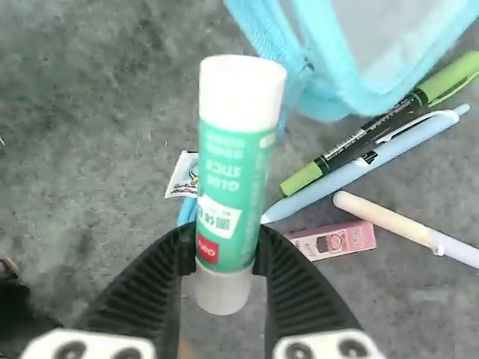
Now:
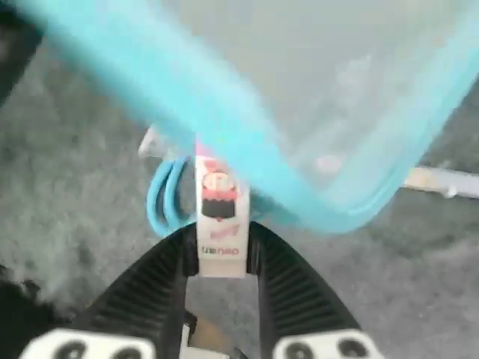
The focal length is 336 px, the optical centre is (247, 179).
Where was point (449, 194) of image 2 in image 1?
[438, 252]
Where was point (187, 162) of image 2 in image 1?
hidden
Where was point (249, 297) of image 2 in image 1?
[241, 323]
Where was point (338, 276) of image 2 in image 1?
hidden
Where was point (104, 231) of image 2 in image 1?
[120, 220]
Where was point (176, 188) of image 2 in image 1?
hidden
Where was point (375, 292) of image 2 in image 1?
hidden
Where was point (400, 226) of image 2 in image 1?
[394, 275]
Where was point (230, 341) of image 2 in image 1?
out of view
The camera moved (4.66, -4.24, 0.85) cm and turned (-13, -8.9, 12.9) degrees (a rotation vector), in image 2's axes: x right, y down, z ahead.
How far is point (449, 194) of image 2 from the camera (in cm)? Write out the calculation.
Match in image 1: (438, 252)
Lens distortion: small
Without the rotation = (438, 252) rotated by (13, 8.9, -12.9) degrees = (516, 124)
Shift in y = 124 − 194 = -70 px
Pixels from centre = 124 − 179 = -55 px
Depth = (focal length × move down − pixels from centre × move ahead) ÷ shift = (336 × (-4.24) − (-55) × 0.85) ÷ (-70) = (-1424.64 − (-46.75)) ÷ (-70) = -1377.89 ÷ (-70) = 19.7 cm
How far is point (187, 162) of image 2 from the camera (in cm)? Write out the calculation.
Match in image 1: hidden, so can't triangulate
Estimated depth ≈ 19.3 cm
